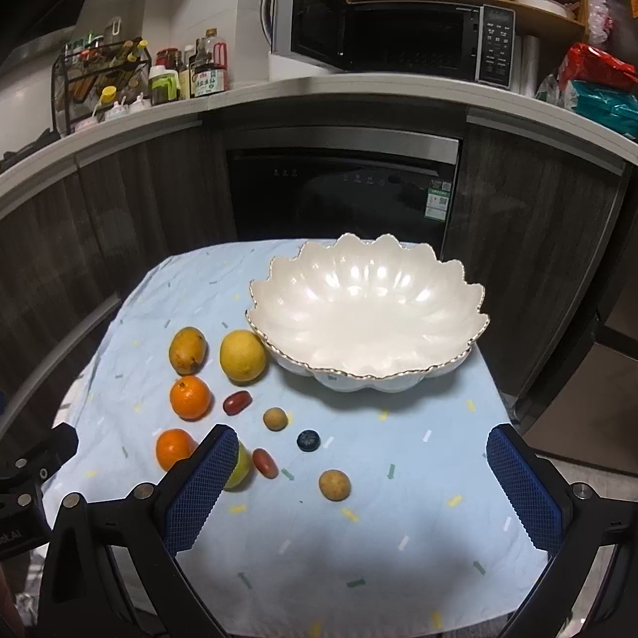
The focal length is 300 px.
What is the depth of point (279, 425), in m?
0.278
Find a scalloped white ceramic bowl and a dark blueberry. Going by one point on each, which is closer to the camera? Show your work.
Scalloped white ceramic bowl: at (368, 319), depth ~ 40.0 cm
Dark blueberry: at (308, 440), depth ~ 26.6 cm
Comparison: 26.6 < 40.0
Closer to the camera: dark blueberry
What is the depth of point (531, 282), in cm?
57.2
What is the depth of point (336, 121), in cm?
50.5
